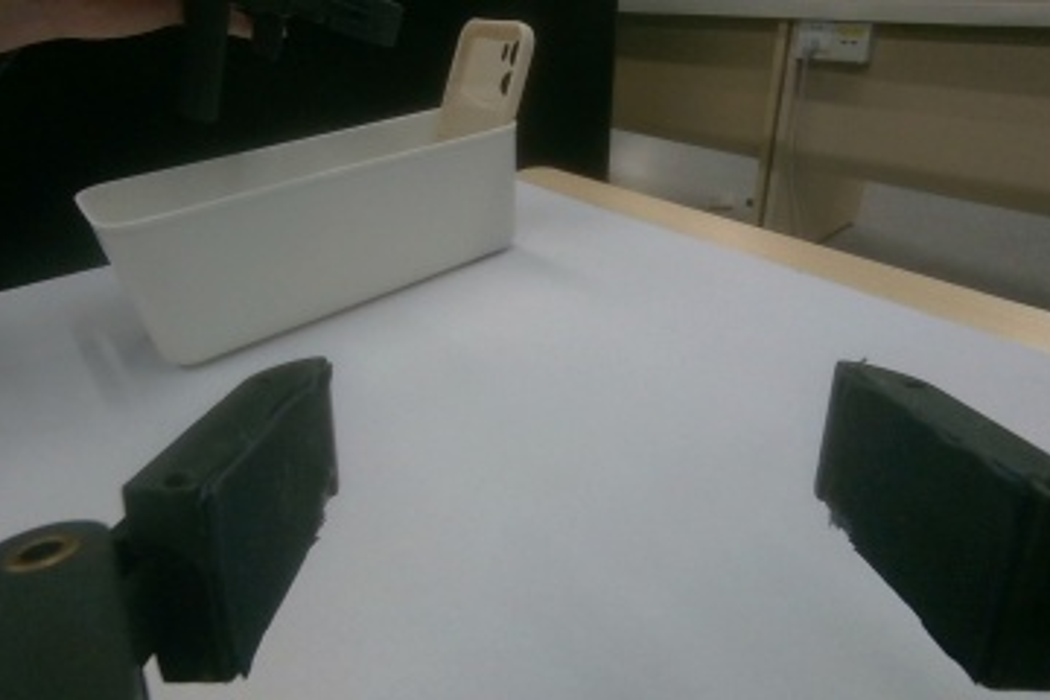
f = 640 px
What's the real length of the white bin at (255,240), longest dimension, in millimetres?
Approximately 259 millimetres
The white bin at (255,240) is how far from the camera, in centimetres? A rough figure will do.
Approximately 37 centimetres
